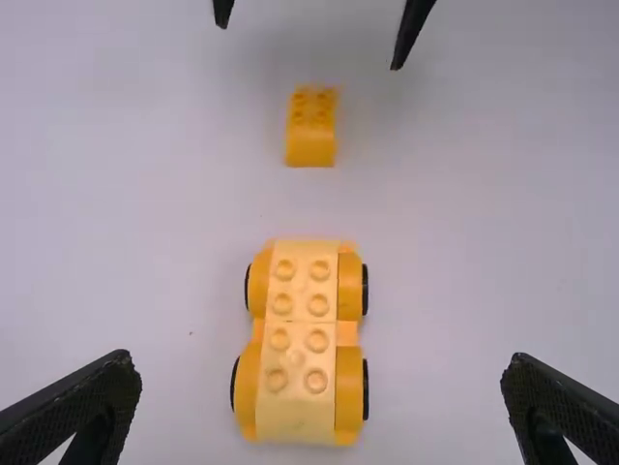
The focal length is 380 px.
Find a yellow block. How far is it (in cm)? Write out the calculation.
Position in the image: (295, 404)
Opposite edges: (295, 441), (296, 322)
Apparent span = √((296 - 295)² + (441 - 322)²) = 119 px
Physical span ≈ 4.8 cm
Distance = focal length · physical span / apparent span = 380 · 4.8 / 119 = 15.3 cm
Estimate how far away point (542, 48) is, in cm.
28.9
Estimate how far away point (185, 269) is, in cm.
22.1
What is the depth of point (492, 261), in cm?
21.3
